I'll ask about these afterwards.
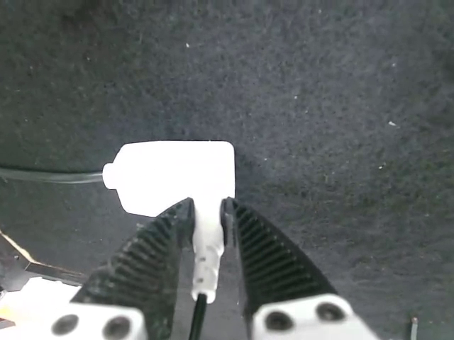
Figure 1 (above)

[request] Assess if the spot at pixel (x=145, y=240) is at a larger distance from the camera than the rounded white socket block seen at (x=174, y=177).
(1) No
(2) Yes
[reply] (1)
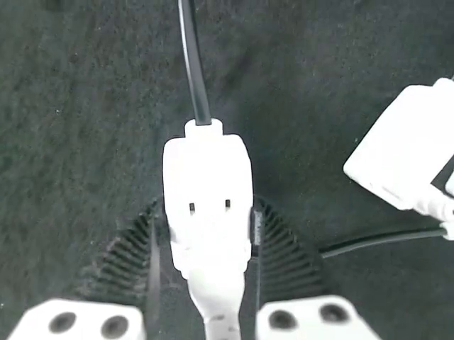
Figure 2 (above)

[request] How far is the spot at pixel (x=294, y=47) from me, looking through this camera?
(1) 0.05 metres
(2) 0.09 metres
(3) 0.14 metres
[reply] (3)
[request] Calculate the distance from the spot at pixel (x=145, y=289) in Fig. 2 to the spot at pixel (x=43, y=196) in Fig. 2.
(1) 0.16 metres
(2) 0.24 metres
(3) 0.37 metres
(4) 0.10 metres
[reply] (4)
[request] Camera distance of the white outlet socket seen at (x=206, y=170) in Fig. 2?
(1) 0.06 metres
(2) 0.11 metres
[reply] (2)
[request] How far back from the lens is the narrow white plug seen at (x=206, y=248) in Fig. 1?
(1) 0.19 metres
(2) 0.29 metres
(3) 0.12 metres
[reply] (3)
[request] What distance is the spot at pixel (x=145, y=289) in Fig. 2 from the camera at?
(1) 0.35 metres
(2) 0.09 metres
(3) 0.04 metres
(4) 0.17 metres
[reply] (2)
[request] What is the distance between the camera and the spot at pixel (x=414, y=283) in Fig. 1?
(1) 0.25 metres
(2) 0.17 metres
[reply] (2)
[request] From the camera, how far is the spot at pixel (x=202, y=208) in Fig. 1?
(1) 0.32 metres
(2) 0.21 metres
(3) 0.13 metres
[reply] (3)
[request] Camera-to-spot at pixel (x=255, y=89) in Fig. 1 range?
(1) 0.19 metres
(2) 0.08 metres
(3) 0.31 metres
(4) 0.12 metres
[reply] (4)
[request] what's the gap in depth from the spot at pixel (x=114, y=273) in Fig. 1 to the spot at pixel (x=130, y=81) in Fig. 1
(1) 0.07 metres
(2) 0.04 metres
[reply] (2)
